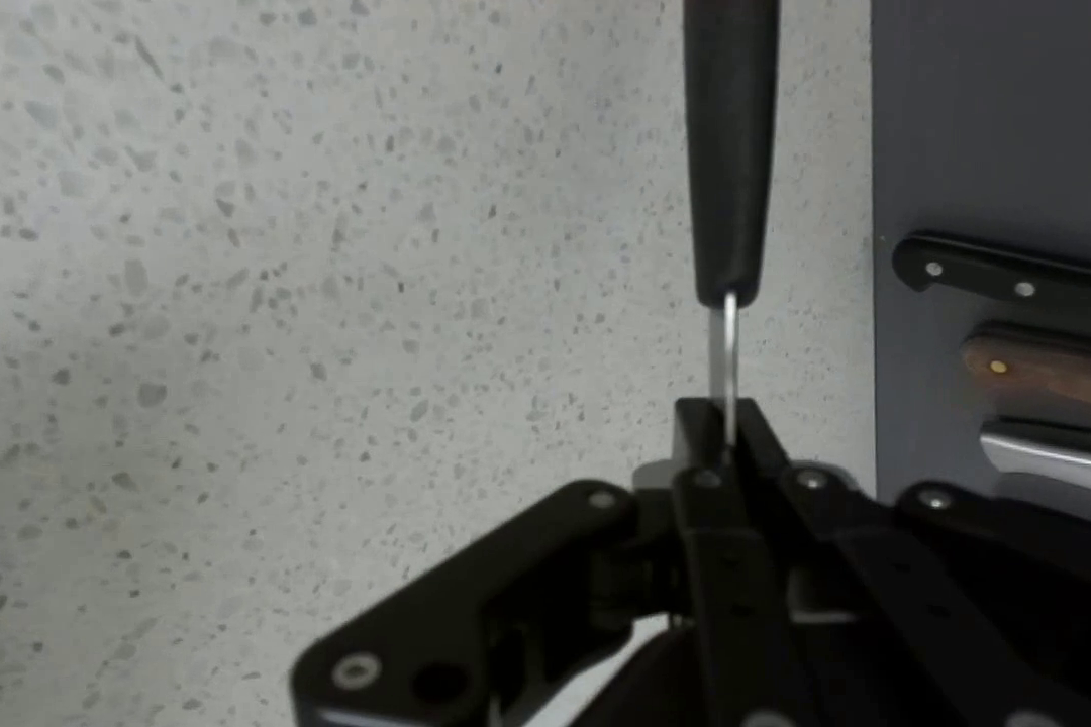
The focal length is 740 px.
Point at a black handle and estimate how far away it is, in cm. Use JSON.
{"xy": [729, 150], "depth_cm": 13.7}
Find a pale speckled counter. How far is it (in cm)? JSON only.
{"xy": [227, 405], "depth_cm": 14.0}
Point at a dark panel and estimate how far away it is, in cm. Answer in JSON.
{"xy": [1036, 121], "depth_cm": 28.0}
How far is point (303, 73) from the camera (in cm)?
13.3
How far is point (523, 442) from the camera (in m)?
0.207
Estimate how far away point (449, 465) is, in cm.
18.8
